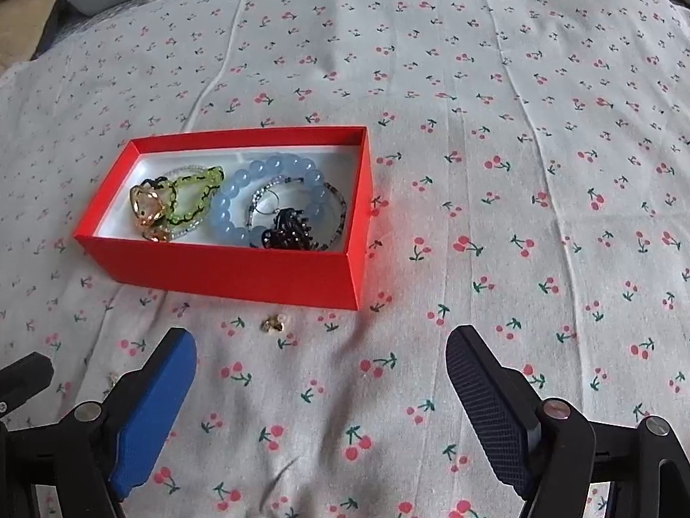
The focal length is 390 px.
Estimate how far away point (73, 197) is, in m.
0.308
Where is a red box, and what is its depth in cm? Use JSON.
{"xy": [226, 272], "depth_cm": 20.3}
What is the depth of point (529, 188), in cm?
23.8
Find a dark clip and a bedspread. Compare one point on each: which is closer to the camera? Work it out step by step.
Dark clip: at (289, 231), depth ≈ 18.7 cm
Bedspread: at (572, 228), depth ≈ 21.1 cm
Compare the depths: 18.7 < 21.1
Answer: dark clip
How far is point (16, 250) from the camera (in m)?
0.285
